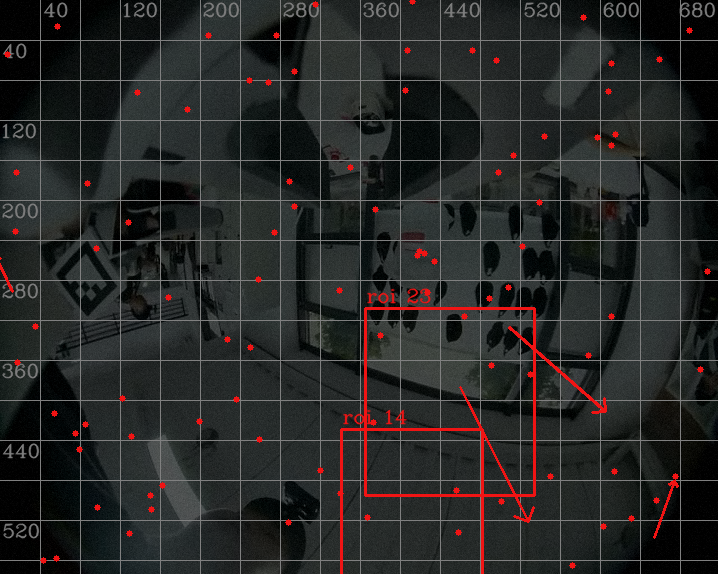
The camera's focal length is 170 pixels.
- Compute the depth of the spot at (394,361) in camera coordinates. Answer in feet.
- about 5.6 feet
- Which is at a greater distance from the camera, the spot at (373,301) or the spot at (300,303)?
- the spot at (300,303)
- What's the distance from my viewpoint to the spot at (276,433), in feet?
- about 4.2 feet
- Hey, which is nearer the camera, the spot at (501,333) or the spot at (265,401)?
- the spot at (501,333)
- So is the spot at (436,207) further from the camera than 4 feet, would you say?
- no
